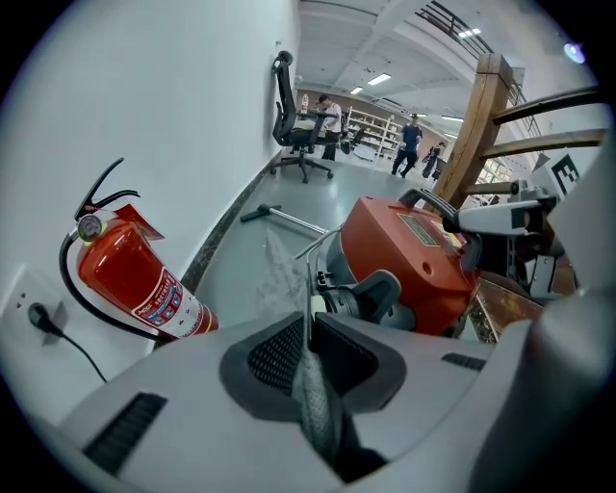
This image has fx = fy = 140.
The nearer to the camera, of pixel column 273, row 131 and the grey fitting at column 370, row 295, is the grey fitting at column 370, row 295.
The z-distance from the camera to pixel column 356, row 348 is 6.6 cm.
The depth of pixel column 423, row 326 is 11.5 cm.
